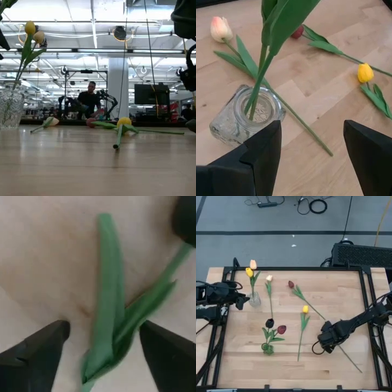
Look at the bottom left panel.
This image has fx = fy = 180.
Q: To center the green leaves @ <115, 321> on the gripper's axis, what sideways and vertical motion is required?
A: right 0.5 cm, up 1.0 cm
